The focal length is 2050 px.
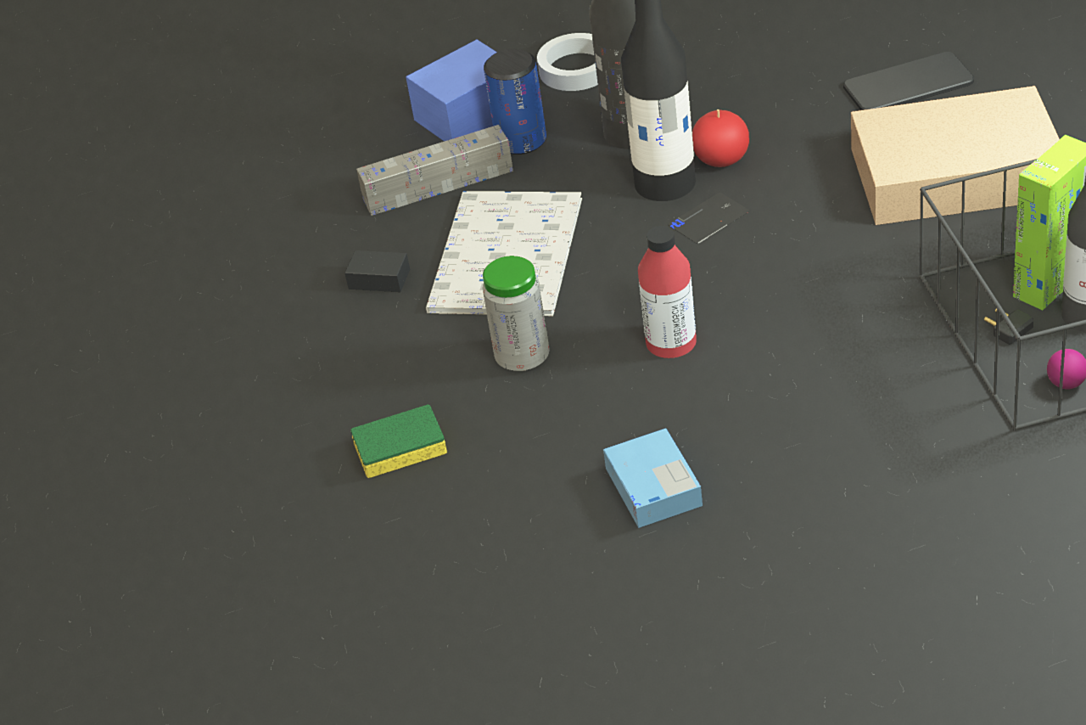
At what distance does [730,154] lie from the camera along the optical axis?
2.514m

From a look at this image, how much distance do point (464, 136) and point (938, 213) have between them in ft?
2.115

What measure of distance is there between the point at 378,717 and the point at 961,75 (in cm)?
118.3

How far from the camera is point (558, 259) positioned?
243.8cm

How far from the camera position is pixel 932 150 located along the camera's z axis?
242.9cm

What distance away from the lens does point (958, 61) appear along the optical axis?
8.672ft

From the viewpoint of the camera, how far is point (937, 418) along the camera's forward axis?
2181 millimetres

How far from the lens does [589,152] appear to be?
8.547 ft

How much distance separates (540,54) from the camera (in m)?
2.739

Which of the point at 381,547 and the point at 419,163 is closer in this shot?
the point at 381,547

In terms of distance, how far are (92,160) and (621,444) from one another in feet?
3.107

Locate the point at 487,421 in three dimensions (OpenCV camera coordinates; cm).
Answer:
(-6.1, 6.5, 225.9)

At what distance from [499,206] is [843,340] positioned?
0.487 meters

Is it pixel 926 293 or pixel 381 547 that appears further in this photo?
pixel 926 293

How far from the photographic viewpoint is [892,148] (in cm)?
244.0

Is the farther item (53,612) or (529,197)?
(529,197)

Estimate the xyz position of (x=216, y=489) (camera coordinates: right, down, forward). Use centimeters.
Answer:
(-35.5, 13.8, 223.0)
